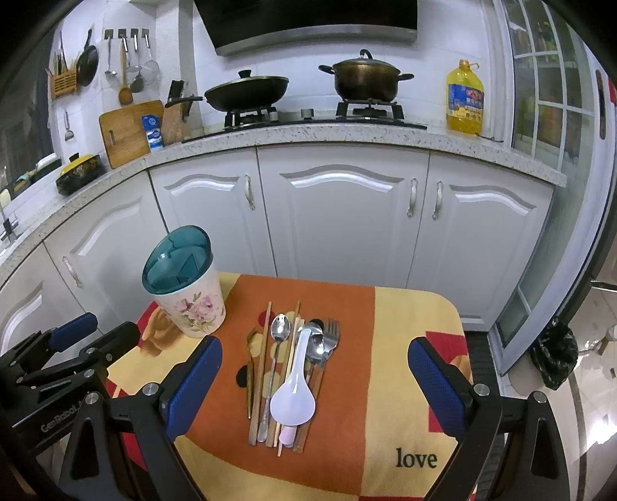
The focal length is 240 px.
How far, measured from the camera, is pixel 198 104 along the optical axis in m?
0.952

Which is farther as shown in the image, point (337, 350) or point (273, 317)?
point (273, 317)

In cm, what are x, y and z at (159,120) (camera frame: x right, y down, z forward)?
(-74.1, -75.3, 81.2)

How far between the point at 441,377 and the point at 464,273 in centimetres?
73.9

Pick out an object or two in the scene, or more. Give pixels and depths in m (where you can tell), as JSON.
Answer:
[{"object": "black bag", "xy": [553, 355]}, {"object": "speckled counter", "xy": [309, 135], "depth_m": 0.495}, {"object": "metal spoon", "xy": [278, 335], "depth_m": 0.343}, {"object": "fork", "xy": [331, 339], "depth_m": 0.326}, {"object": "white ceramic spoon", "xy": [295, 393], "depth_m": 0.261}, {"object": "oil bottle", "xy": [465, 100], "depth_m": 0.601}]

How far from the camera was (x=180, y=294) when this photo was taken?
28.0cm

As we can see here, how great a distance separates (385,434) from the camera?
225 mm

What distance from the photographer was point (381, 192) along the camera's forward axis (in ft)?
1.874

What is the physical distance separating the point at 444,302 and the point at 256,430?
0.363 metres

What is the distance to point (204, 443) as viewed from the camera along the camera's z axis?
219mm

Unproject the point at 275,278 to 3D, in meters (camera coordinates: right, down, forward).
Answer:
(-0.067, 0.008, 0.458)

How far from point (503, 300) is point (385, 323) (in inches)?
27.66

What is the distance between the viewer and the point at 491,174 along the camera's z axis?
0.447 m

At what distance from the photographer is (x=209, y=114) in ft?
3.278

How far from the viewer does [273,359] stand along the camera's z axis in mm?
316

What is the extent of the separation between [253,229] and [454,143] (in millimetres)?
628

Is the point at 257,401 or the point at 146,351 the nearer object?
the point at 257,401
